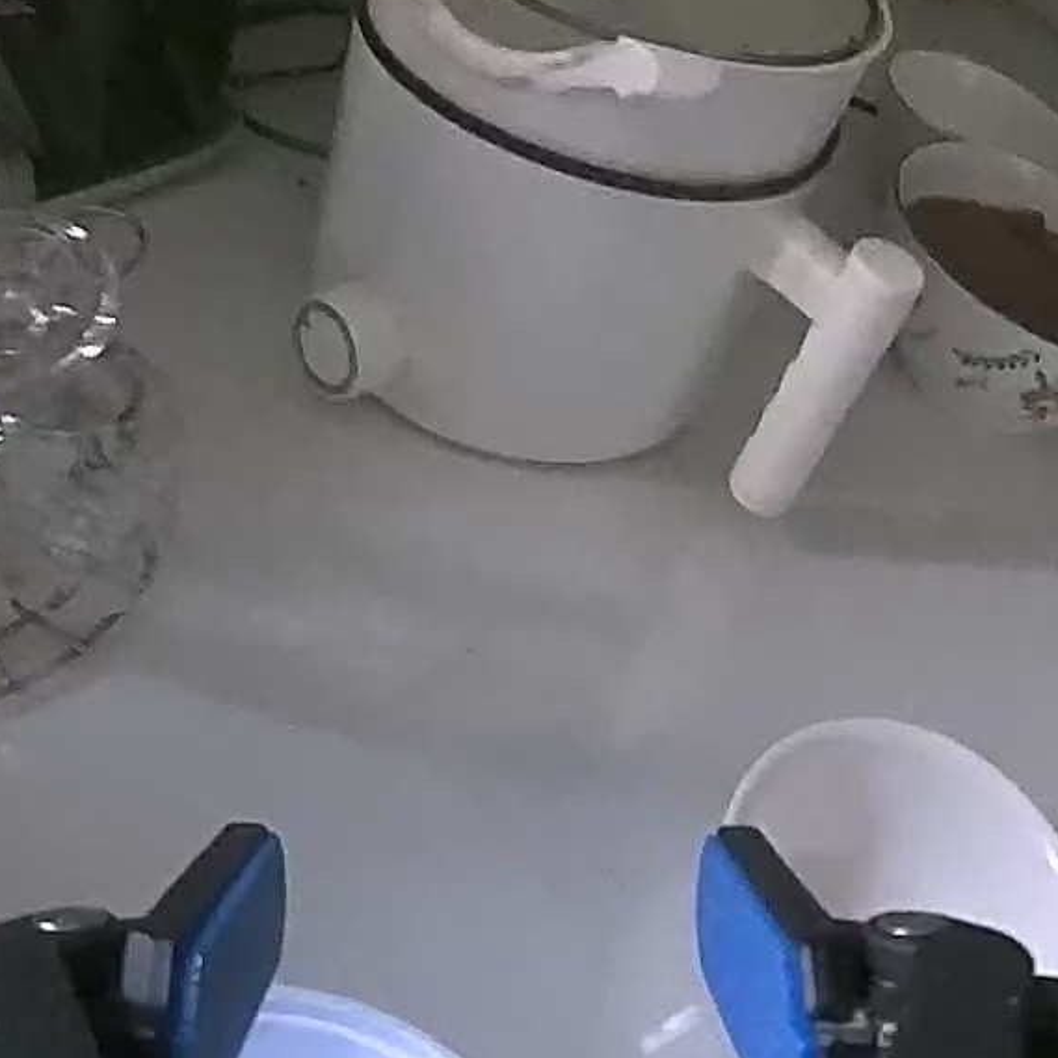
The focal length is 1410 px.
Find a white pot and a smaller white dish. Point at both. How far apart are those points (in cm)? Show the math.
White pot: pixel (543, 309), depth ≈ 44.7 cm
Smaller white dish: pixel (884, 813), depth ≈ 41.3 cm
Gap in the image plane ≈ 18.9 cm
Depth gap = 44.7 - 41.3 = 3.4 cm
Distance = √(gap in the image plane² + depth gap²) = √(18.9² + 3.4²) = 19.2 cm
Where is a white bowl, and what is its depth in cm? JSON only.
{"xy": [965, 352], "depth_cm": 54.1}
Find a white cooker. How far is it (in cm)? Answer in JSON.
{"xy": [605, 66], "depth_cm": 37.5}
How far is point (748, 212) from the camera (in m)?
0.425
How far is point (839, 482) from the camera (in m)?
0.541
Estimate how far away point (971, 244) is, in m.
0.600
